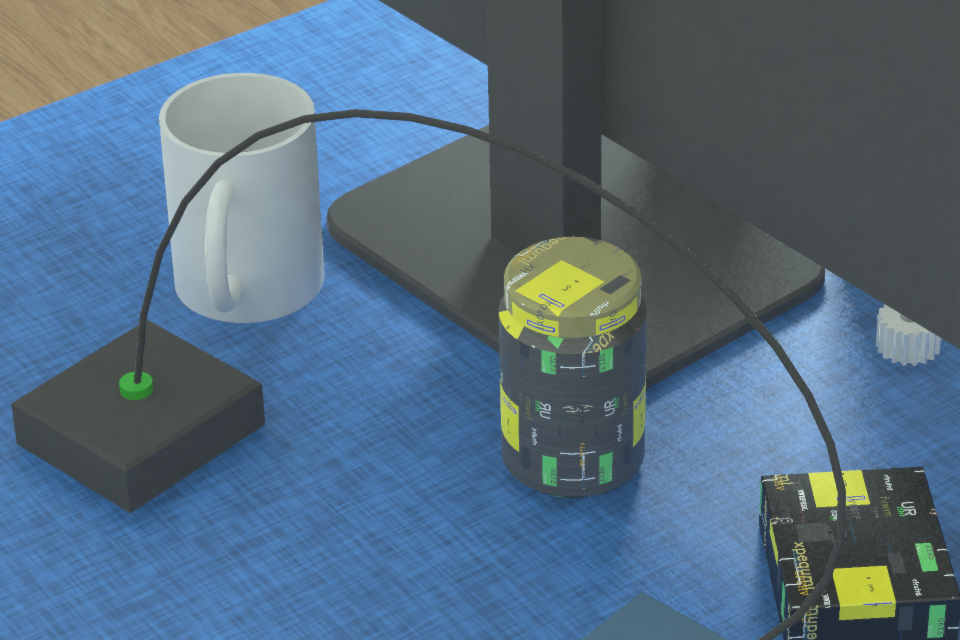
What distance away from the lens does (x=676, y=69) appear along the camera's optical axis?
57.57 inches

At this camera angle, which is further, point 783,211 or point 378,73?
point 378,73

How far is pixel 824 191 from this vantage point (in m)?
1.41

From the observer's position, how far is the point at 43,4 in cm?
338.5

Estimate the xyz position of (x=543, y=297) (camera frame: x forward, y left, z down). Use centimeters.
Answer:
(138.5, -2.8, -1.0)

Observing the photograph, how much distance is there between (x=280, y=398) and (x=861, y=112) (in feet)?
1.05

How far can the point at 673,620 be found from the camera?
129.9cm

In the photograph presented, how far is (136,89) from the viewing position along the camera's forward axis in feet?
5.69

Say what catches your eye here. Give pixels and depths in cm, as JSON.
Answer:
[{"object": "monitor", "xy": [716, 116], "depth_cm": 145.3}, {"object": "mug", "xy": [248, 203], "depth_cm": 151.4}]

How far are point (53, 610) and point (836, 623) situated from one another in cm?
34.2

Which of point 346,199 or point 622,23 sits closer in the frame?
point 622,23

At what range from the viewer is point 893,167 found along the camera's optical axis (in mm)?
1370

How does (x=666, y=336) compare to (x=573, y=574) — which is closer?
(x=573, y=574)

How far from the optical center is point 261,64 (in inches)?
68.96

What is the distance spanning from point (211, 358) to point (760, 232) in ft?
0.97

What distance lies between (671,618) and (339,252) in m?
0.37

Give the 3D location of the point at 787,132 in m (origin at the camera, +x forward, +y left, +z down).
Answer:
(1.417, -0.138, -0.084)

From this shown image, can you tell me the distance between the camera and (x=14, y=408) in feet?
4.80
